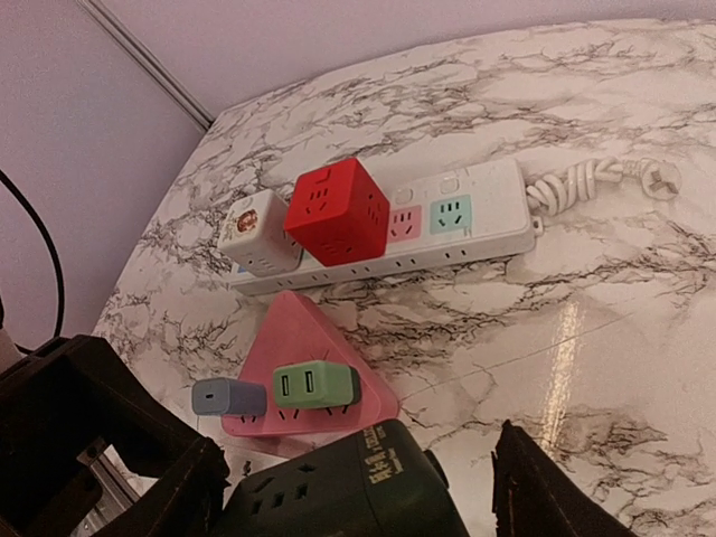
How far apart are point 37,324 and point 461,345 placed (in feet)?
2.466

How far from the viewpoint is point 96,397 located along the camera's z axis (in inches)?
5.07

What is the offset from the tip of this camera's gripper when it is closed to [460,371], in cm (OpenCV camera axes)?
(7.7, 2.3, 16.3)

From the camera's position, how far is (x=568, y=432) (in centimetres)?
19.7

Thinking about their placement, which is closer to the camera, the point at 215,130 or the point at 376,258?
the point at 376,258

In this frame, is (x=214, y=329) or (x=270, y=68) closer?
(x=214, y=329)

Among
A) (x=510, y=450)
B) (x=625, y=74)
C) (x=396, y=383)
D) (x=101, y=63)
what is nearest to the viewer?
(x=510, y=450)

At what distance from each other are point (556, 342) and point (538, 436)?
6.4 centimetres

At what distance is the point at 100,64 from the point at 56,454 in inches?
33.44

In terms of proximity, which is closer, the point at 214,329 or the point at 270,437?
the point at 270,437

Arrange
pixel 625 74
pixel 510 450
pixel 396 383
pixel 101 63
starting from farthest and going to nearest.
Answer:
pixel 101 63, pixel 625 74, pixel 396 383, pixel 510 450

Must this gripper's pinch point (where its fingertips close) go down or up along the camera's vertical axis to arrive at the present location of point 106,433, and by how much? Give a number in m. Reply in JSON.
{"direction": "down", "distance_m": 0.025}

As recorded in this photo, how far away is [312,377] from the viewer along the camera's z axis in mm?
221

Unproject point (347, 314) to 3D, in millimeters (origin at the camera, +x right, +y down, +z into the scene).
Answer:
(-2, 43, 335)

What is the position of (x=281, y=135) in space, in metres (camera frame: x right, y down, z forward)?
(-0.107, -0.205, 0.582)

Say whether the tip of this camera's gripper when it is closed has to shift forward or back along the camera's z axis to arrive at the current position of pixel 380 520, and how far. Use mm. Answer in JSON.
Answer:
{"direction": "back", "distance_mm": 32}

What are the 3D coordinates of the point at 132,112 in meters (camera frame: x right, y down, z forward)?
(-0.486, -0.344, 0.726)

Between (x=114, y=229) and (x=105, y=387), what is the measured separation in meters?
0.729

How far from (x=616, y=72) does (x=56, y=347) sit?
1.695 ft

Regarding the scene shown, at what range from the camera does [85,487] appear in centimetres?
12.6

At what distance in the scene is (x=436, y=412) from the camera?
250 millimetres

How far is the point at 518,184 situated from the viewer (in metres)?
0.275

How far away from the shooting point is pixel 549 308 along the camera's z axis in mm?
245

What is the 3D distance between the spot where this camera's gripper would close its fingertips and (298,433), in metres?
0.189

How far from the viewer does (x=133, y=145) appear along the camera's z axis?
0.738m

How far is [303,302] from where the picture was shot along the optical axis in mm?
305

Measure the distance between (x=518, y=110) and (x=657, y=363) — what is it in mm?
282
